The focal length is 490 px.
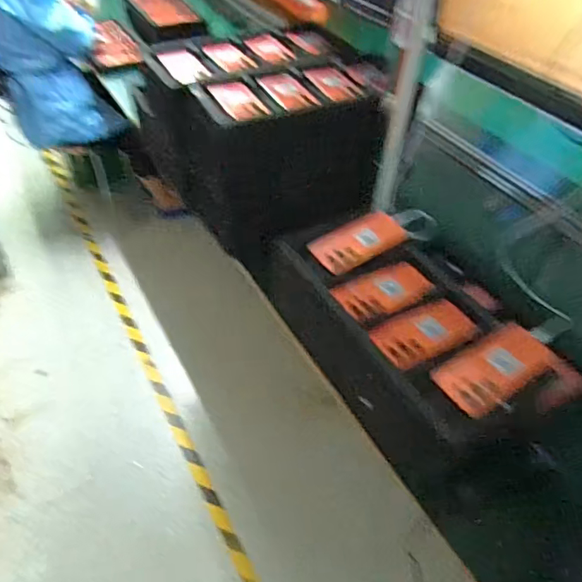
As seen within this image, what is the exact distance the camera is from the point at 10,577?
1.266 metres

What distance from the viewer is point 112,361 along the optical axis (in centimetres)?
178.2

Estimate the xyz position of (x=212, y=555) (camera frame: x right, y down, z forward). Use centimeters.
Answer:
(-22.1, 74.2, 130.8)

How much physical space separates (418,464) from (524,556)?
18.5cm

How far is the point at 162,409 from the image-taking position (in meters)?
1.651

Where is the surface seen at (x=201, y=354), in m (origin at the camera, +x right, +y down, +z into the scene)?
(-0.320, 0.231, 1.745)

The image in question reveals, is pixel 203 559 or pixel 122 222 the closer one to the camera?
pixel 203 559

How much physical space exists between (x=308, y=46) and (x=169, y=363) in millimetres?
1111

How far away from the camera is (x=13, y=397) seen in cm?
163.0

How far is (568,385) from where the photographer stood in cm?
68.8

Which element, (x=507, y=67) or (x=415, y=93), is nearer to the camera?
(x=507, y=67)

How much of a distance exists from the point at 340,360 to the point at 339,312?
0.104m

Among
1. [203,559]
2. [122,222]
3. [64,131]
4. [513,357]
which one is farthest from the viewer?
[122,222]

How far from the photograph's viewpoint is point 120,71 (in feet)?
5.971

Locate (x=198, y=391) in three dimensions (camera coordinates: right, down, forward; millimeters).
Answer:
(-319, 353, 1680)

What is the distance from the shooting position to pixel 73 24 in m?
1.754

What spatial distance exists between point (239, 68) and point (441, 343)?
78.3 cm

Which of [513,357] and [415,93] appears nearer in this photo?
[513,357]

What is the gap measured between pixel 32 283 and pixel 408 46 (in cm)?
171.8

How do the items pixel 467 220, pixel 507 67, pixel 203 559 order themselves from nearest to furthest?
pixel 507 67 → pixel 203 559 → pixel 467 220

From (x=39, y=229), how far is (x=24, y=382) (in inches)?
31.73

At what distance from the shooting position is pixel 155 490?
147.2 centimetres

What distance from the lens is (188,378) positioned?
1.719 m
